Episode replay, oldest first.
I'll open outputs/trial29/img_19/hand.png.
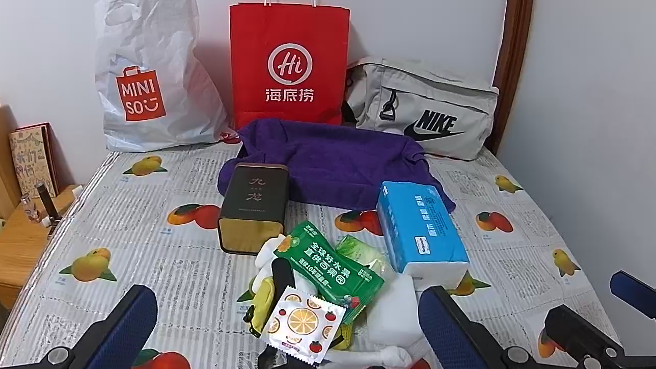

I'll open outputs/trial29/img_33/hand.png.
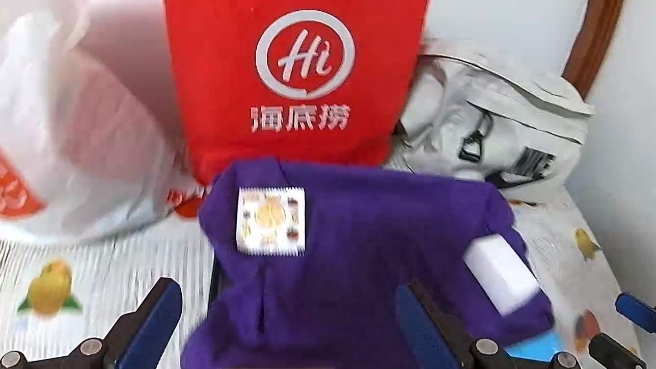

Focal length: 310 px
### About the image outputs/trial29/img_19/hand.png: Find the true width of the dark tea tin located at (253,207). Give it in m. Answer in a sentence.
The breadth of the dark tea tin located at (253,207) is about 0.08m.

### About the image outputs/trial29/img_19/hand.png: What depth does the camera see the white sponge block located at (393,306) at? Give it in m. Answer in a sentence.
The white sponge block located at (393,306) is at a depth of 0.29m.

